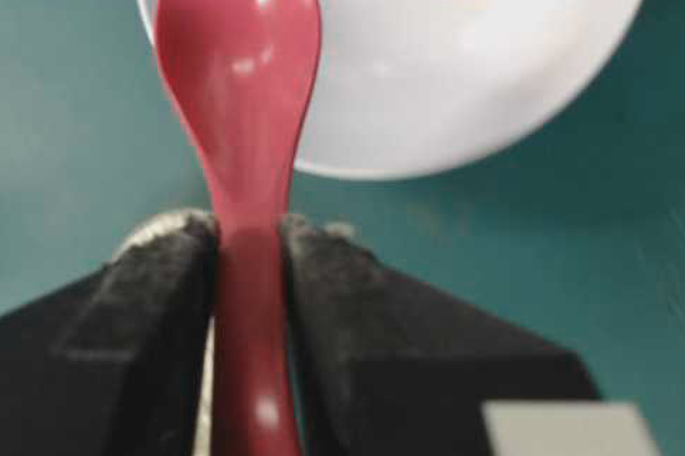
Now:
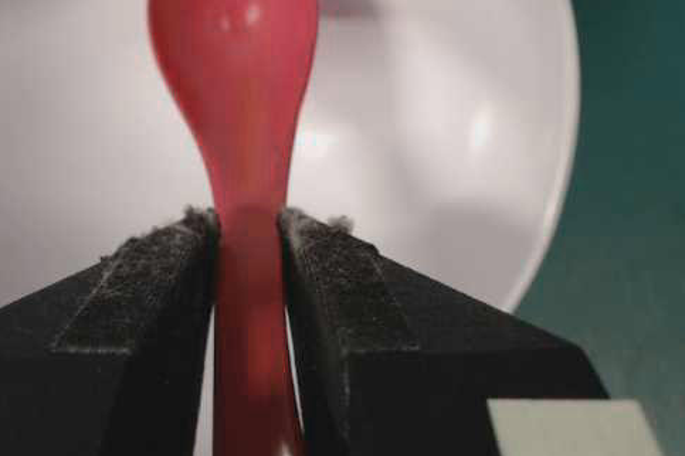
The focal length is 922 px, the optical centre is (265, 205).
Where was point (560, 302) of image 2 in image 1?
[674, 155]
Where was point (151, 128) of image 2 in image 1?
[349, 12]
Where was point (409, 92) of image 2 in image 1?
out of view
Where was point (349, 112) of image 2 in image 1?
out of view
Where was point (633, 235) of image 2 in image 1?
out of view
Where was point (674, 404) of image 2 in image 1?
out of view
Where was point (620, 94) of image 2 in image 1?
out of view
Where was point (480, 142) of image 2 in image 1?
out of view
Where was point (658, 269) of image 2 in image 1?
out of view
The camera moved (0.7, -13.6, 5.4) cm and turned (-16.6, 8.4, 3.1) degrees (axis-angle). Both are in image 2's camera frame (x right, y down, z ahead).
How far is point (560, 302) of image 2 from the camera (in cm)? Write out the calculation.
Match in image 1: (674, 155)
Lens distortion: small
With the camera's turn undone = (674, 155) rotated by (16.6, -8.4, -3.1) degrees = (530, -134)
Disparity in y = -134 - 302 = -436 px
Pixels from centre = -134 - 205 = -339 px
Depth = (focal length · move down - pixels from centre · move ahead) / disparity = (922 · (-13.6) - (-339) · 5.4) / (-436) = (-12539.2 - (-1830.6)) / (-436) = -10708.6 / (-436) = 24.6 cm
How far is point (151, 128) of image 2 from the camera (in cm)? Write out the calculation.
Match in image 1: (349, 12)
Lens distortion: small
With the camera's turn undone = (349, 12) rotated by (16.6, -8.4, -3.1) degrees = (195, -295)
Disparity in y = -295 - 128 = -423 px
Pixels from centre = -295 - 205 = -500 px
Depth = (focal length · move down - pixels from centre · move ahead) / disparity = (922 · (-13.6) - (-500) · 5.4) / (-423) = (-12539.2 - (-2700)) / (-423) = -9839.2 / (-423) = 23.3 cm
